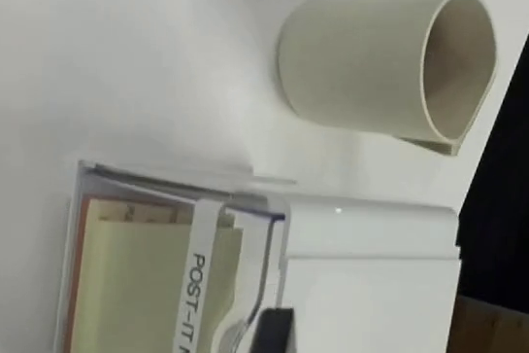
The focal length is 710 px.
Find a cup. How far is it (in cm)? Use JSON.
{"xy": [384, 52], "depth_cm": 35.6}
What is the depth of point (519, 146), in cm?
227.4
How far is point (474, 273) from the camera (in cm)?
219.9
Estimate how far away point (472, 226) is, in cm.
213.7
